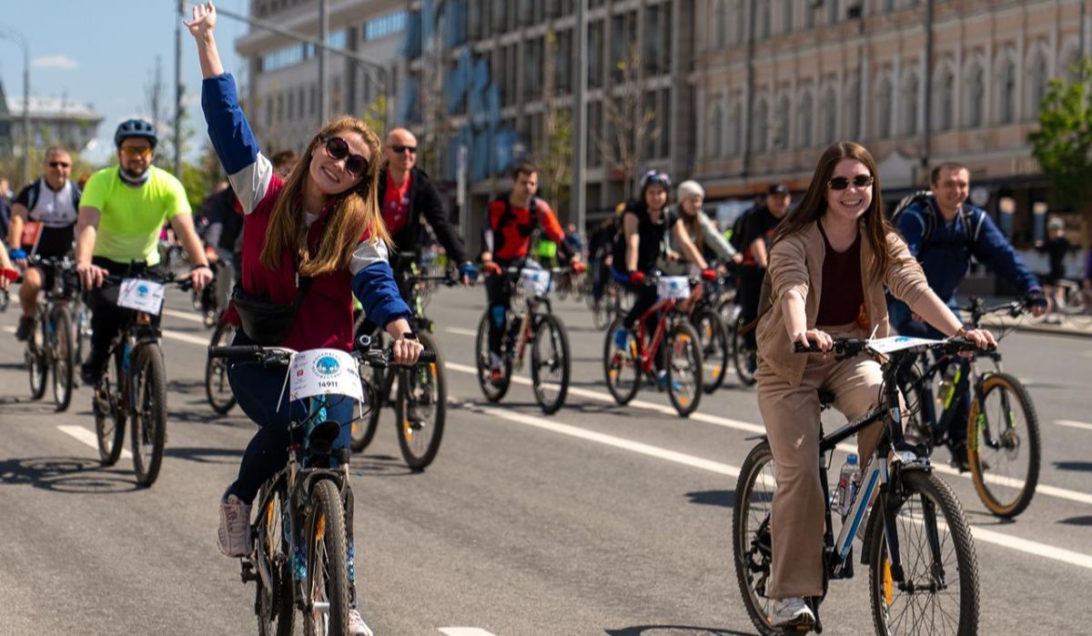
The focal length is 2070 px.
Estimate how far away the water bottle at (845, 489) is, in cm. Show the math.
Endpoints: (856, 453), (842, 518)
Physical size: about 20.7 cm
Apparent size = sqrt((856 - 842)^2 + (518 - 453)^2) = 66 px
Depth = focal length * physical size / apparent size = 2070 * 20.7 / 66 = 649.2 cm
